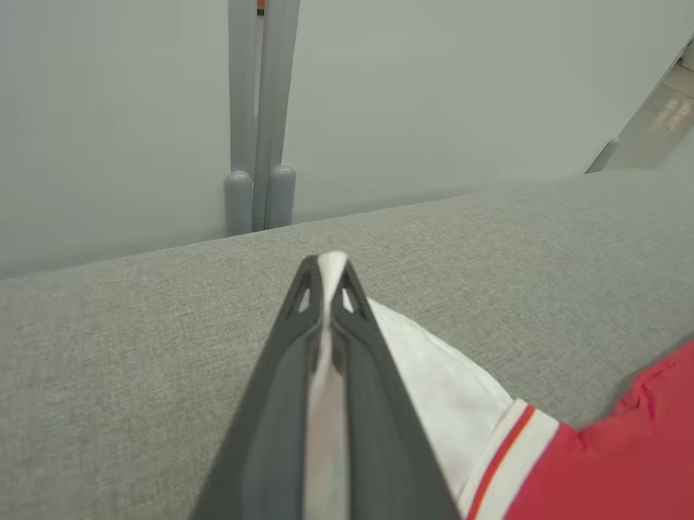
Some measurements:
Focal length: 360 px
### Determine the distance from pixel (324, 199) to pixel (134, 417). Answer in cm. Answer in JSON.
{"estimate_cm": 48.5}

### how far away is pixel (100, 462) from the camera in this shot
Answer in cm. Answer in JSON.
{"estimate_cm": 12.4}

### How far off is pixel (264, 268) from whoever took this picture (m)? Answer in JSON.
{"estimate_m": 0.219}

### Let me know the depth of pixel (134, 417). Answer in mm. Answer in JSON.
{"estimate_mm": 138}

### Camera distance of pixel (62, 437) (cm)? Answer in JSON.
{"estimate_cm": 12.7}

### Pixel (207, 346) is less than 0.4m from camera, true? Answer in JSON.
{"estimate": true}

